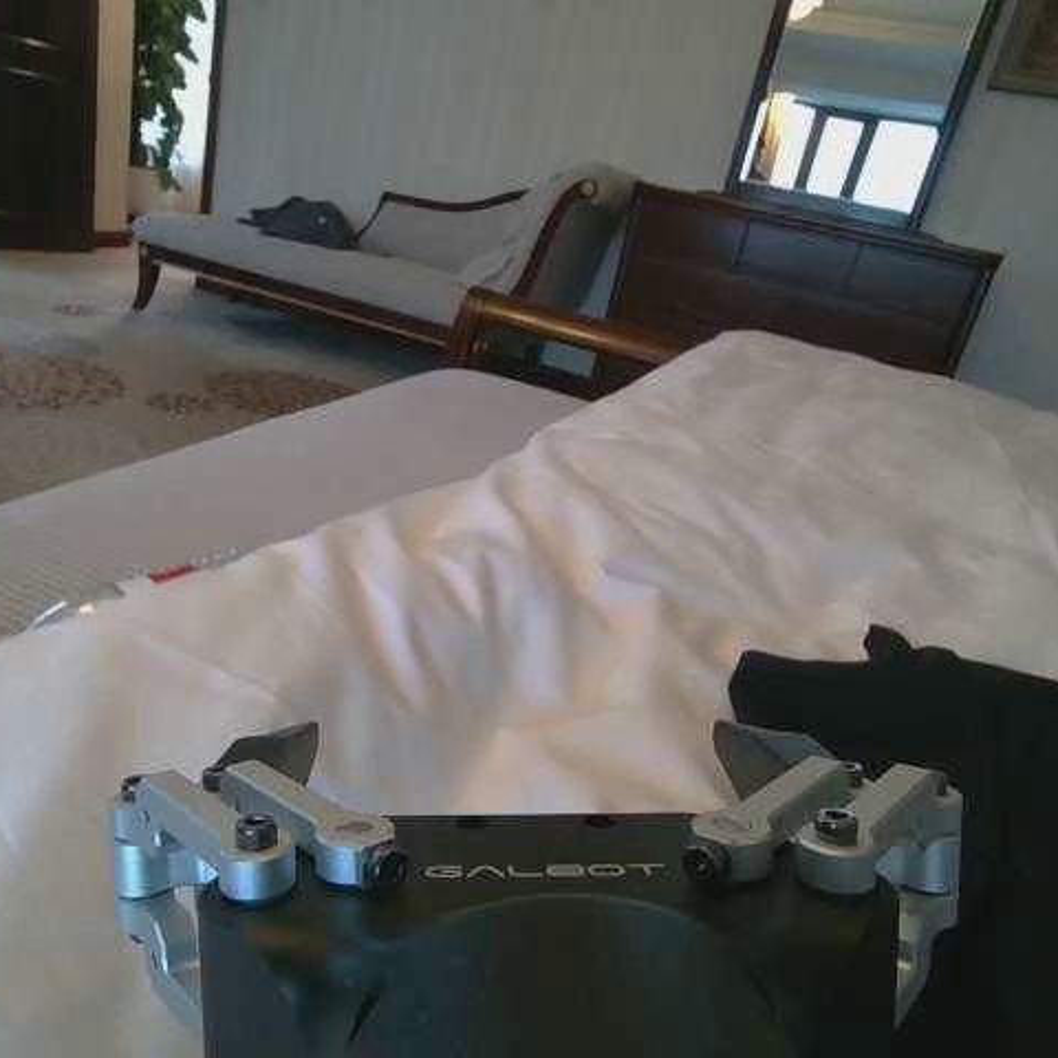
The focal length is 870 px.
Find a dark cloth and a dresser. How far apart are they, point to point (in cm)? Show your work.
Dark cloth: pixel (1052, 964), depth ~ 22.0 cm
Dresser: pixel (715, 263), depth ~ 278.5 cm
Offset across the image ~ 118.0 cm
Depth offset = 278.5 - 22.0 = 256.5 cm
Straight-line distance = sqrt(offset across the image**2 + depth offset**2) = sqrt(118.0**2 + 256.5**2) = 282.3 cm
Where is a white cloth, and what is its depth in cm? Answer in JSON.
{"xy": [508, 640], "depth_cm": 39.1}
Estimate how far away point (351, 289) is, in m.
2.99
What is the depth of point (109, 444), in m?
2.10
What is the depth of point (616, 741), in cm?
32.7
